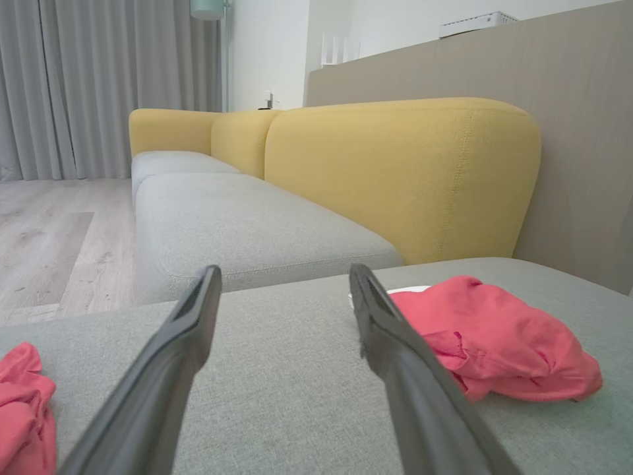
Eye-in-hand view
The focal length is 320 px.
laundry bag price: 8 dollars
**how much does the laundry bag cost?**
8 dollars

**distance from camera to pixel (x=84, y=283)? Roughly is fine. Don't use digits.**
one thousand eighty-seven millimetres

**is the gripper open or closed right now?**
the gripper is open.

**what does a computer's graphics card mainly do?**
it renders the images and video shown on the screen.

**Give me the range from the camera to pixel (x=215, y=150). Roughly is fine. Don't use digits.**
two thousand four hundred twenty-nine millimetres

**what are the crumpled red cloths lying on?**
a grey sofa seat

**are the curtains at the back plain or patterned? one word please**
plain

